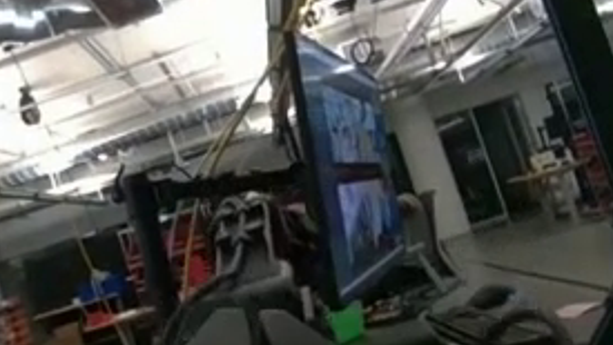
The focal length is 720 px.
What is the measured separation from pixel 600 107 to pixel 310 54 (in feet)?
1.833

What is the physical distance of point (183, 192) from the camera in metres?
1.404

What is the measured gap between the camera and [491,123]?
564.4 centimetres

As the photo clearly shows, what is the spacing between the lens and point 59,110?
546.6cm

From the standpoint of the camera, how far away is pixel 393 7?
18.744 feet

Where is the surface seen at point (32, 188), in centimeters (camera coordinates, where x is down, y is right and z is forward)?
(11.8, -217.0, 546.8)

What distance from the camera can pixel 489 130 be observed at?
18.472 ft

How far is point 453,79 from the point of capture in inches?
222.71

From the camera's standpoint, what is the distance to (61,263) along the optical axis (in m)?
5.409

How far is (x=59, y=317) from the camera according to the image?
208.87 inches

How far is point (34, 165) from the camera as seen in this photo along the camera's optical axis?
5457 millimetres

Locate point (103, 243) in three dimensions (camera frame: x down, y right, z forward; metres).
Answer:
(0.562, -1.607, 5.532)

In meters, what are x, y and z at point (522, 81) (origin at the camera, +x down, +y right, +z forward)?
(-0.668, 1.566, 5.742)

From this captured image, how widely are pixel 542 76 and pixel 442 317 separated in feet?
15.200

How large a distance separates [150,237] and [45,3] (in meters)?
3.485
